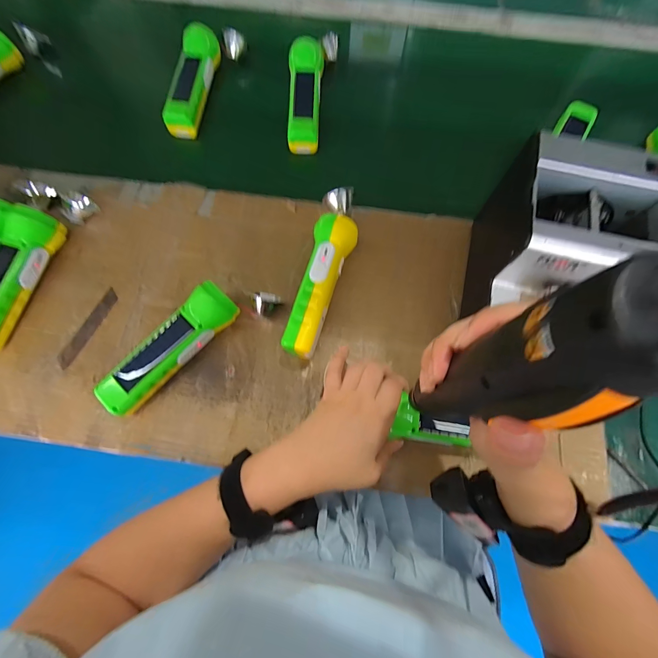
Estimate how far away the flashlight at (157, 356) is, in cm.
35.4
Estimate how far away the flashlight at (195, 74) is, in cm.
49.4
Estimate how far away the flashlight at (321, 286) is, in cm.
37.5
